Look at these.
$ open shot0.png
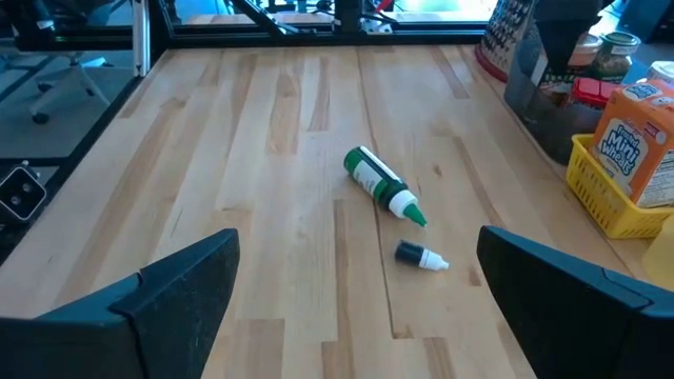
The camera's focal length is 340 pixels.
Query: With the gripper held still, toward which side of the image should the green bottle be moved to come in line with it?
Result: left
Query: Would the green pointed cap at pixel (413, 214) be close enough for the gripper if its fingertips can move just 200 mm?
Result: No
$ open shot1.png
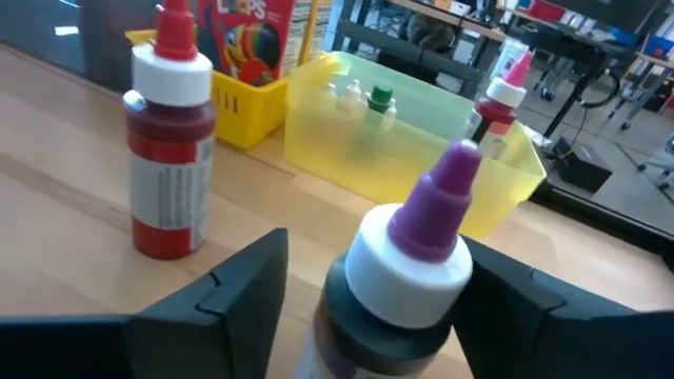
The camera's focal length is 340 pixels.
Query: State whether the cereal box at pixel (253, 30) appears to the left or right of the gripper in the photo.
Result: left
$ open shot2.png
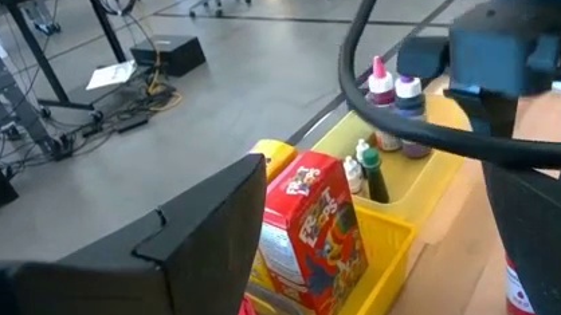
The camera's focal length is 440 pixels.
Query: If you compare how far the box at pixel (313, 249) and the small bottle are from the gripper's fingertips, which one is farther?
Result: small bottle
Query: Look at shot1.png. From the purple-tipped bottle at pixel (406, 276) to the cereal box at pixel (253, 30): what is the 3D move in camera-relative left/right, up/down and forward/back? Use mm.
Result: 74 to the left, 134 up, 181 forward
